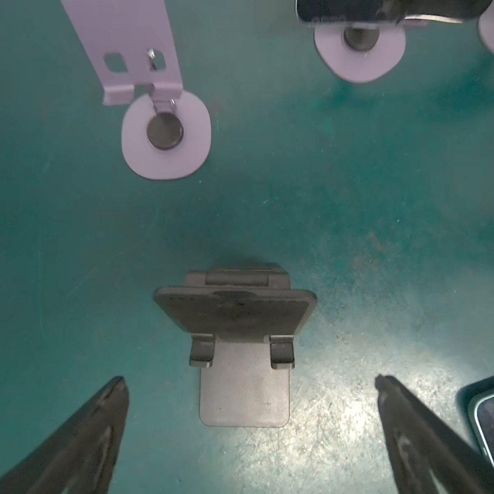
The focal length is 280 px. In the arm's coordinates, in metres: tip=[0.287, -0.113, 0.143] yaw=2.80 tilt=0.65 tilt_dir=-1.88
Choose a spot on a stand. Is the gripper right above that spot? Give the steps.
Stand: at (238, 316)
Going straight down, the gripper lands at: (253, 334)
Gap right in the picture ≈ -0.006 m
Gap up in the picture ≈ 0.022 m
Picture right, in the arm's axes = (cos(yaw), sin(yaw)) = (cos(2.80), sin(2.80)) = (-0.942, 0.335)
Picture up, in the arm's axes = (-sin(yaw), cos(yaw)) = (-0.335, -0.942)
Move = gap right * picture right + gap up * picture up = -0.006 * (-0.942, 0.335) + 0.022 * (-0.335, -0.942) = (-0.002, -0.023) m
New position = tip + move = (0.287, -0.113) + (-0.002, -0.023) = (0.285, -0.136) m
Length of the move = sqrt((-0.002)^2 + (-0.023)^2) = 0.023 m
Lined up (within 0.02 m)? 0.023 >= 0.02, so no
